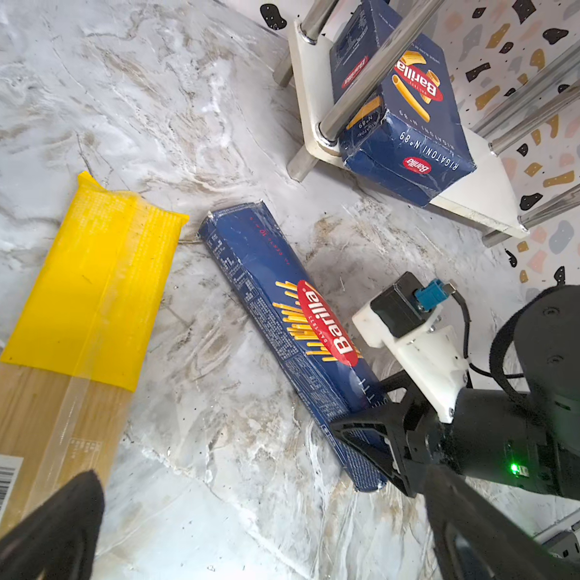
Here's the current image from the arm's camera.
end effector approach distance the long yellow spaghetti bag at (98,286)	0.147 m
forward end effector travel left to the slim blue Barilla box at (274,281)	0.201 m
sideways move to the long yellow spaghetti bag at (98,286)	left 0.118 m
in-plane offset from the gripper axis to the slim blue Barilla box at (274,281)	right 0.007 m, down 0.026 m
